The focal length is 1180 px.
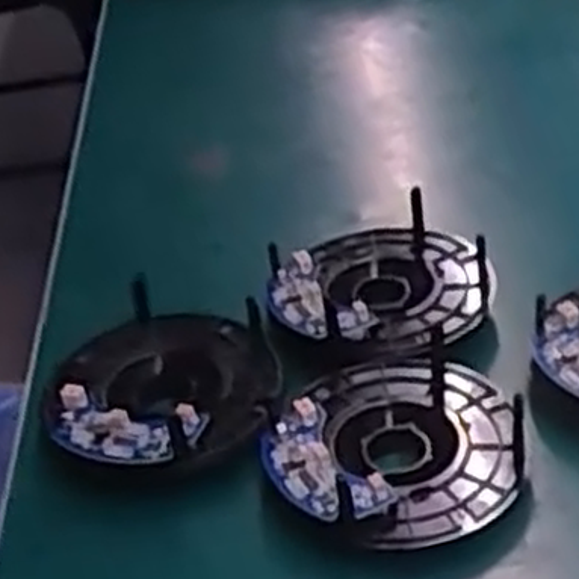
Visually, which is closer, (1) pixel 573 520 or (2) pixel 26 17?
(1) pixel 573 520

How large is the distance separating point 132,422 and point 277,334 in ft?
0.260

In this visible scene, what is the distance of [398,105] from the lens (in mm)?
716

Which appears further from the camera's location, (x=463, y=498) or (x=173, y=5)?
(x=173, y=5)

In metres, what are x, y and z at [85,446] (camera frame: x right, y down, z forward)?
(-0.081, 0.063, 0.467)

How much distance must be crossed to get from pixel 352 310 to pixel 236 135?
8.55 inches

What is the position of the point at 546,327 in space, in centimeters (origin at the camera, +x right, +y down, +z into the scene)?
(10.9, 1.6, 49.6)

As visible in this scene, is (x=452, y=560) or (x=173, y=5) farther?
(x=173, y=5)

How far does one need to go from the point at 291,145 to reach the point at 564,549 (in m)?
0.337

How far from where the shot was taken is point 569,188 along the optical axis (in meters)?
0.641

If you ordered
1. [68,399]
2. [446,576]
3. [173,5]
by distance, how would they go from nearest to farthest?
1. [446,576]
2. [68,399]
3. [173,5]

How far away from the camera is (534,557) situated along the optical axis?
430mm

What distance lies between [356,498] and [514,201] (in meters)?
0.268

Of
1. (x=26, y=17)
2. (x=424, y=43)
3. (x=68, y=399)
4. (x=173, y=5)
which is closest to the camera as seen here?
(x=68, y=399)

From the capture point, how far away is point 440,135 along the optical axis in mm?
681

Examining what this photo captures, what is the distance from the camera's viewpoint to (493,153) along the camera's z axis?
0.659 meters

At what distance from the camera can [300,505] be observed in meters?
0.433

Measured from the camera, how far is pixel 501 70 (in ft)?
2.294

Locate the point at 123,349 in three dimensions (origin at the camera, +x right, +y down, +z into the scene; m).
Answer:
(-0.074, 0.027, 0.529)

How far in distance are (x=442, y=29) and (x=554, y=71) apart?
11.4cm

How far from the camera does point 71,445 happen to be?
0.469 meters

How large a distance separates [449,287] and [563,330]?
0.060 meters

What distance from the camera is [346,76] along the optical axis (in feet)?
2.463
